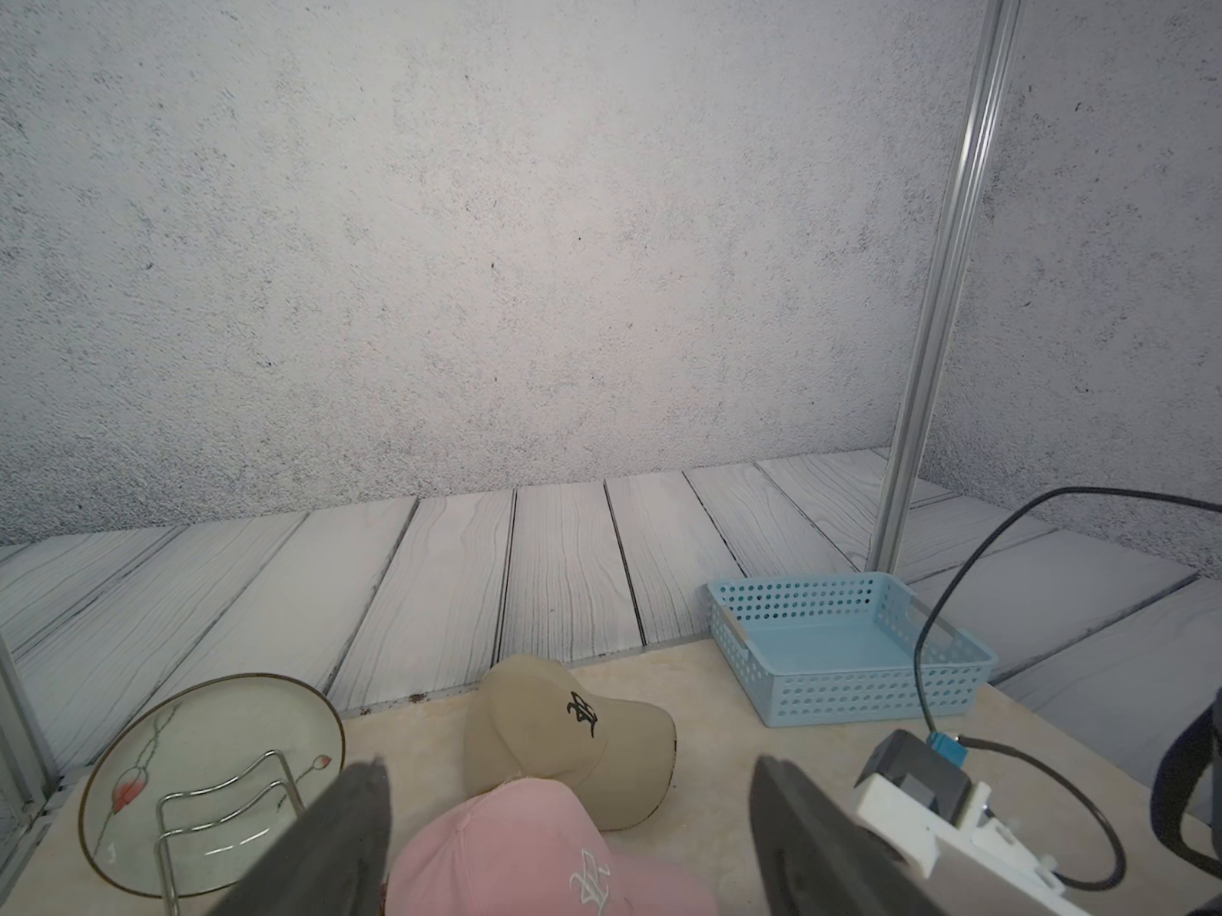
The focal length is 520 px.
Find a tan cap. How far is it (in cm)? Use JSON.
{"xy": [544, 729], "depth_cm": 51.1}
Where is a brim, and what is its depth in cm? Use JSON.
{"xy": [621, 792], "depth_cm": 50.4}
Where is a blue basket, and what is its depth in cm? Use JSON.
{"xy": [816, 639], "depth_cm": 74.7}
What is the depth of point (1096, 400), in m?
0.608
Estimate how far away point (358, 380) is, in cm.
56.5
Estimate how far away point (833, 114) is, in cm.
63.1
